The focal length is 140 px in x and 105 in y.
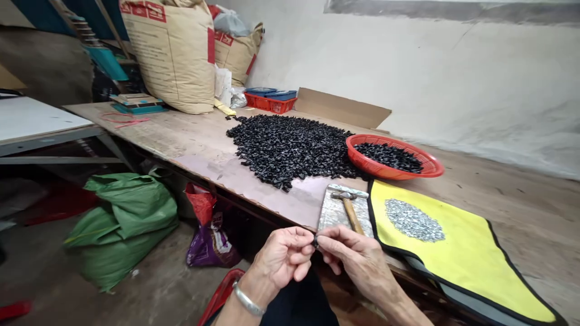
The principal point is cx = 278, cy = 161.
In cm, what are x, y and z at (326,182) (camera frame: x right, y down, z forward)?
(14.8, 8.5, 44.5)

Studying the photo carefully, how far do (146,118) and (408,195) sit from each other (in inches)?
43.48

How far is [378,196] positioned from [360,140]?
328 millimetres

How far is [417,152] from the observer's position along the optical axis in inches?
21.86

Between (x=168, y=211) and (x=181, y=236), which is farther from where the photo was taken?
(x=181, y=236)

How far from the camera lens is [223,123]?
2.329 feet

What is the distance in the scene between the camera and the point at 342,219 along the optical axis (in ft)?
1.061

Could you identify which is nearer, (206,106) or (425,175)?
(425,175)

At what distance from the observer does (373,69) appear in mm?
762

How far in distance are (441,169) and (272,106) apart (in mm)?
913

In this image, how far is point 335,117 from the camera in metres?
1.016

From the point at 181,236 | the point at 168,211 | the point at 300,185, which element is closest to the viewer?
the point at 300,185

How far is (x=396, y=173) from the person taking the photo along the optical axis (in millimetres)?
430

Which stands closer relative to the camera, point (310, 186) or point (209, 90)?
point (310, 186)

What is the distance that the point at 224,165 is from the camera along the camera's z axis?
45.1 cm

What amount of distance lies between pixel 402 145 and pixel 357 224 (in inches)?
20.30

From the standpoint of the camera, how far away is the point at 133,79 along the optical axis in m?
1.144

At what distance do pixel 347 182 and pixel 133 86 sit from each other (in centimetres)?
180.4

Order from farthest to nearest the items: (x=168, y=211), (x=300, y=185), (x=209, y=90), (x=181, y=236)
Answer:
(x=181, y=236), (x=209, y=90), (x=168, y=211), (x=300, y=185)

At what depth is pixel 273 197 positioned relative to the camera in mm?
369

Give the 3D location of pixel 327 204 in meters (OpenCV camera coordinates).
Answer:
(0.121, 0.140, 0.357)

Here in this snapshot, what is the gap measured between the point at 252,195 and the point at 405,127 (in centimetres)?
104.9

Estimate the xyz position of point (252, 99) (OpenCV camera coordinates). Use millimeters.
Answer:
(-178, -558, 966)
